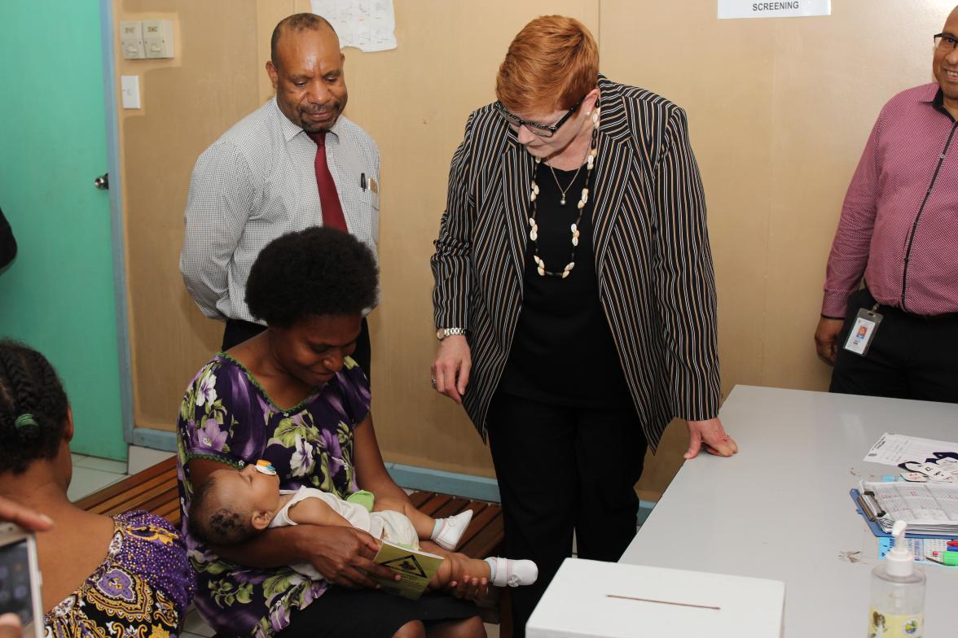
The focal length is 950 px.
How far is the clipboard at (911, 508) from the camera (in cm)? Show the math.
Edges: (850, 496), (957, 498)
Physical size ≈ 20.1 cm
Apparent size = √((957 - 850)² + (498 - 496)²) = 107 px
Distance = focal length × physical size / apparent size = 950 × 20.1 / 107 = 178.5 cm
